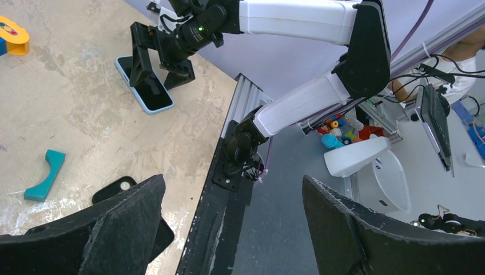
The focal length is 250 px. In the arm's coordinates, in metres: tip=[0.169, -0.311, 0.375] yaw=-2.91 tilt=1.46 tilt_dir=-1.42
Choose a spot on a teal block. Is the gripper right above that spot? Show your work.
Teal block: pixel (36, 193)
Where the gripper would land: (115, 258)
Offset right in the image ≈ -0.133 m
Offset up in the image ≈ 0.072 m
Image right, in the arm's axes = (cos(yaw), sin(yaw)) = (cos(-2.91), sin(-2.91)) = (-0.973, -0.230)
Image up, in the arm's axes = (-sin(yaw), cos(yaw)) = (0.230, -0.973)
Move = offset right · image right + offset up · image up = -0.133 · (-0.973, -0.230) + 0.072 · (0.230, -0.973) = (0.146, -0.039) m
New position = tip + move = (0.169, -0.311) + (0.146, -0.039) = (0.315, -0.350) m
Length of the move = √(0.146² + (-0.039)²) = 0.151 m
Lined up (within 0.02 m)? 0.151 ≥ 0.02, so no
